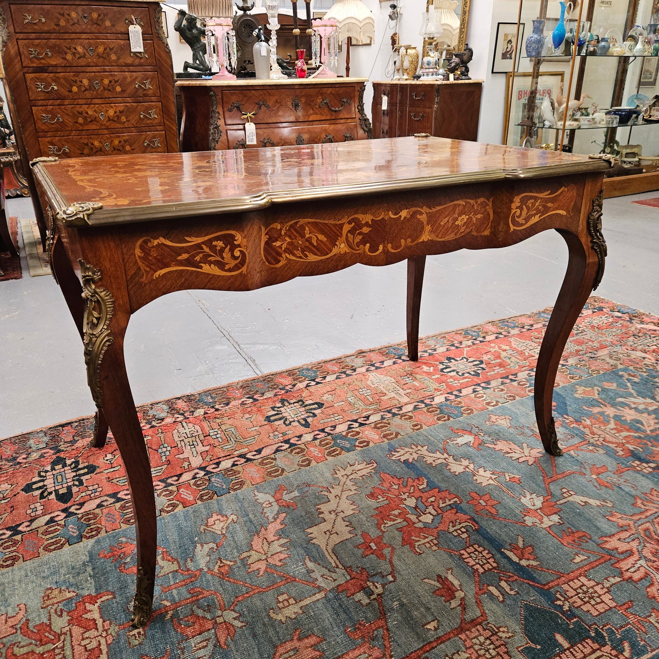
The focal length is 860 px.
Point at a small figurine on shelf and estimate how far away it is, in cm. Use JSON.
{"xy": [192, 41], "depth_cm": 428.3}
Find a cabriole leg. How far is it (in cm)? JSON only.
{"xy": [122, 420], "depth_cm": 161.4}
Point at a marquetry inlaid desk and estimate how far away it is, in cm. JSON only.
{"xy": [290, 240], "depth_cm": 167.9}
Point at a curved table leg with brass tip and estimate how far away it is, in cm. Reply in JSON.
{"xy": [567, 315], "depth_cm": 206.2}
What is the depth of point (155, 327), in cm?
309.4
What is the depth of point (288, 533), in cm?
192.8
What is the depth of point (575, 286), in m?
2.032
